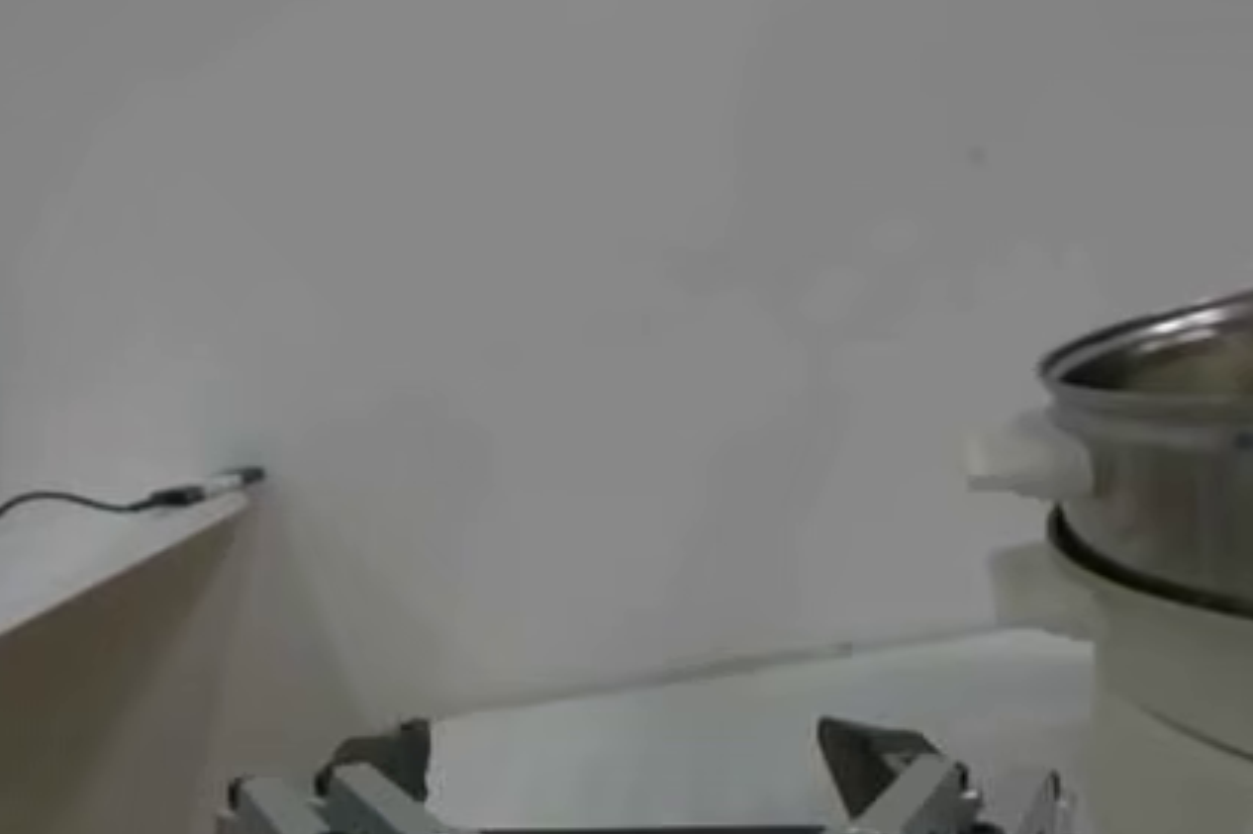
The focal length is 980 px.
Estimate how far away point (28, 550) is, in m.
0.624
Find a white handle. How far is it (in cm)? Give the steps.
Position in the image: (1025, 458)
Edges: (966, 455), (1088, 455)
Size in the image = 1088 - 966 = 122 px
Physical size: about 4.6 cm
Distance from the camera = focal length * physical size / size in the image = 980 * 4.6 / 122 = 37.0 cm
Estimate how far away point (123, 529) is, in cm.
62.4
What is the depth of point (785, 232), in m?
0.655
